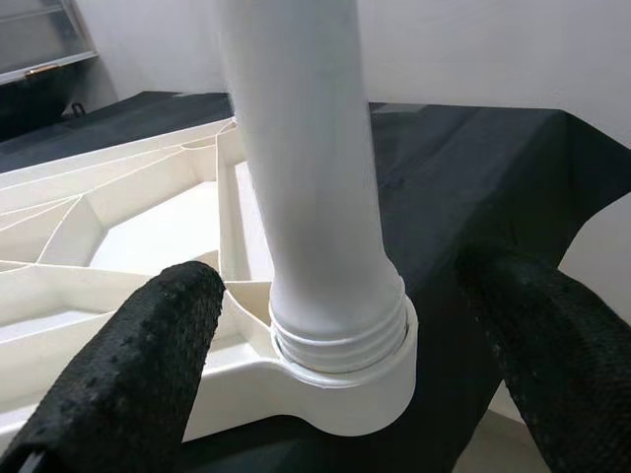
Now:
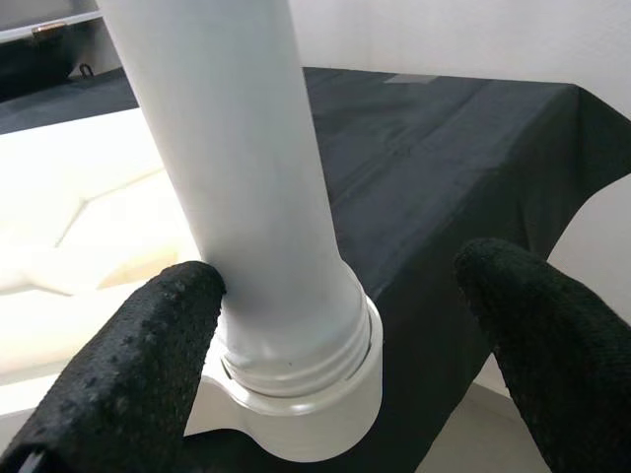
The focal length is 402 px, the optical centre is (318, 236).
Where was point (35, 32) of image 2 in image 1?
[27, 74]
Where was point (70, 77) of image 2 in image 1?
[63, 115]
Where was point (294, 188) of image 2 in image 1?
moved
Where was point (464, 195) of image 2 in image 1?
[462, 226]
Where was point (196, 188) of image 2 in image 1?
moved
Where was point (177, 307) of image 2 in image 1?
on the gripper
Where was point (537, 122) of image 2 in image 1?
[528, 149]
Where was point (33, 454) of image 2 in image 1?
on the gripper
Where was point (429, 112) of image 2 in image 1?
[420, 142]
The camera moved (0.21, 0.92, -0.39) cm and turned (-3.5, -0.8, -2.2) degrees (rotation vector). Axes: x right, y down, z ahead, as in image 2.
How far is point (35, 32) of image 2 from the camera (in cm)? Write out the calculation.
In image 1: (27, 74)
Lens distortion: small
Without the rotation = (27, 74) rotated by (3.5, 0.8, 2.2) degrees = (35, 35)
Parallax in y = 35 - 32 = 3 px, too small to triangulate
Depth ≈ 80.4 cm
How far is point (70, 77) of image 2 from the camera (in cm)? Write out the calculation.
In image 1: (63, 115)
Lens distortion: small
Without the rotation = (63, 115) rotated by (3.5, 0.8, 2.2) degrees = (71, 79)
Parallax in y = 79 - 77 = 2 px, too small to triangulate
Depth ≈ 88.5 cm
